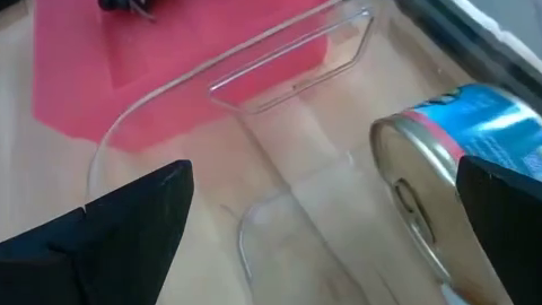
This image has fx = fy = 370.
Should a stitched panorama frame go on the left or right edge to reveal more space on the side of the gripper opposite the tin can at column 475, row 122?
Left.
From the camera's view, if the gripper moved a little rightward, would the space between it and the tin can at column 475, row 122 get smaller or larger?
Smaller.
